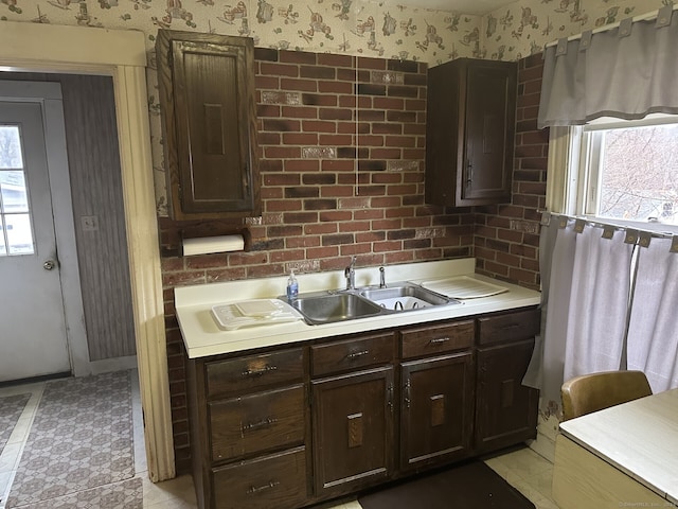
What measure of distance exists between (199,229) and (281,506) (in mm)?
1294

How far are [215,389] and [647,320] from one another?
177cm

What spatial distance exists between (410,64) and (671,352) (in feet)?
6.05

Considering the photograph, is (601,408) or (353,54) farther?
(353,54)

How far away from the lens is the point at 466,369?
2.38m

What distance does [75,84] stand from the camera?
3.32 meters

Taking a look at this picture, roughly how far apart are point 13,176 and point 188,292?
6.08 ft

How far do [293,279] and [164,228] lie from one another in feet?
2.21

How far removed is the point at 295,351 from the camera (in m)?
2.00

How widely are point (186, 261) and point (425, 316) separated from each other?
116cm

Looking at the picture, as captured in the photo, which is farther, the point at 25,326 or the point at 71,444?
the point at 25,326

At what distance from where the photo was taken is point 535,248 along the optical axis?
8.36 ft

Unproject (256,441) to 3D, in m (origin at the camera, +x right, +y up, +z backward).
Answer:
(-0.34, -0.76, -1.98)

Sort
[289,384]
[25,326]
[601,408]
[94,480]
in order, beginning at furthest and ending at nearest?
[25,326] → [94,480] → [289,384] → [601,408]

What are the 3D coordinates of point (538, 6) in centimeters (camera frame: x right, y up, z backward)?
(99, 123, -241)

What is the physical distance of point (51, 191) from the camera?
334cm

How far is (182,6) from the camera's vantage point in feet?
7.18

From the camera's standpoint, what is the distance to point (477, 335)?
238cm

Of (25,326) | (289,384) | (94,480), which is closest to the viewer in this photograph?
(289,384)

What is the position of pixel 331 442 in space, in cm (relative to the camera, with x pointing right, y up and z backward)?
(-3, -83, -213)

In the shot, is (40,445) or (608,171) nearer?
(608,171)

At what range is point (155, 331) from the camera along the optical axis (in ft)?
7.65

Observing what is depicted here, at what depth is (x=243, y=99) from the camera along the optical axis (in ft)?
6.68
